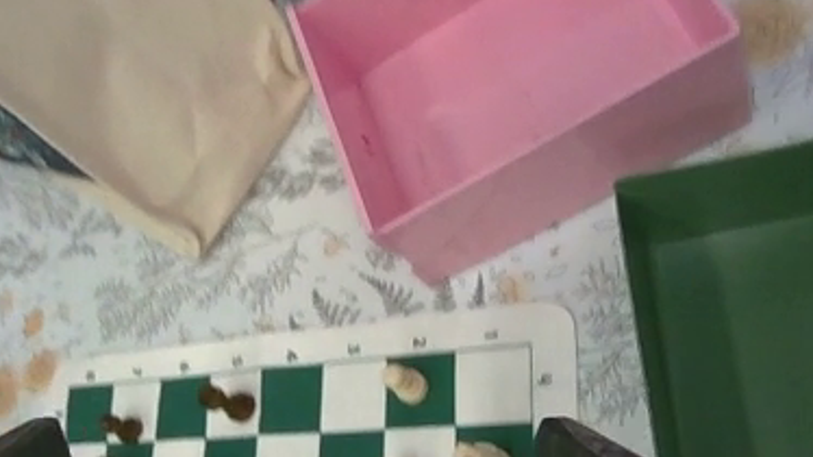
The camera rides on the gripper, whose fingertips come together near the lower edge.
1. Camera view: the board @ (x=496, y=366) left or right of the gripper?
Right
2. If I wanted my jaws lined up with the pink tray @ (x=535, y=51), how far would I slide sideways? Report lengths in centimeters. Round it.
Right by 12 cm
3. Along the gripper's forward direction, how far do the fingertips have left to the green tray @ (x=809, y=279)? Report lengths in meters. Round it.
About 0.16 m
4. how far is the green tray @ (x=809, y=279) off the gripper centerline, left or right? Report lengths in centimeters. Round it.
Right by 21 cm
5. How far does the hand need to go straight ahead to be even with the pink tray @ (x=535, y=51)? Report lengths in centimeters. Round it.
About 32 cm
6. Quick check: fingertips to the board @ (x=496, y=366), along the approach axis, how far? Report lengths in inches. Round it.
About 7 in
